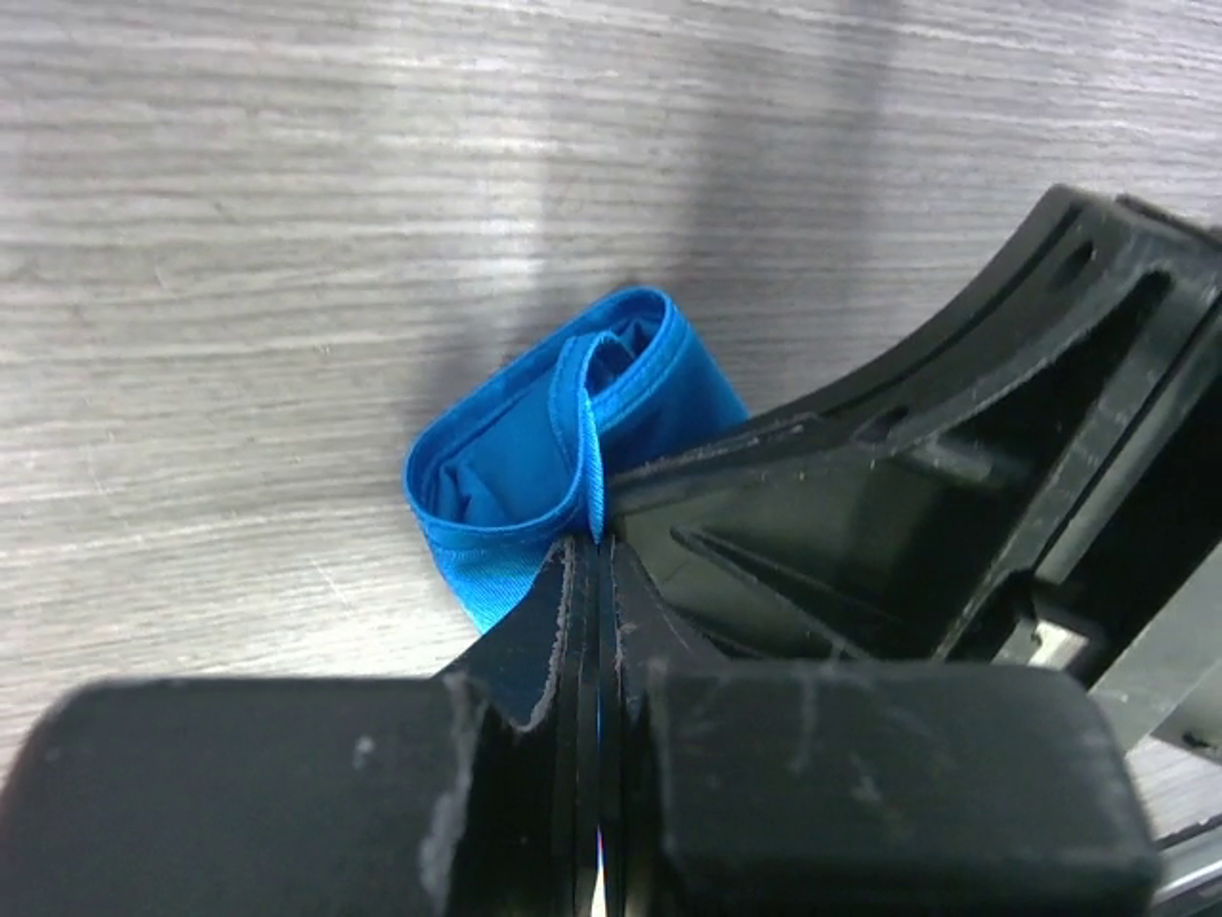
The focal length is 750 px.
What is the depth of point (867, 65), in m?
0.17
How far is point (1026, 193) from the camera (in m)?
0.20
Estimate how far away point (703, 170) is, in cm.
16.5
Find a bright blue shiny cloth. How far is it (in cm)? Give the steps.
Location: (621, 390)
Endpoints: (431, 549), (694, 334)
Apparent span = sqrt((694 - 431)**2 + (549 - 334)**2) = 340 px
True span ~ 6.8 cm
Distance from the camera = focal length * true span / apparent span = 750 * 6.8 / 340 = 15.0 cm
